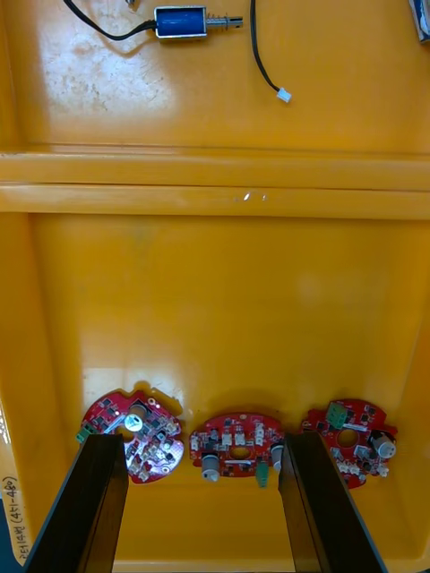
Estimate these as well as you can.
narrower than 0.03 metres, the green connector at 335,414? (Y/N) -> Y
Estimate how far from the lens the round red circuit board at 152,448 is. -> 0.305 metres, roughly.
depth of the yellow bin -> The depth is 0.253 metres.
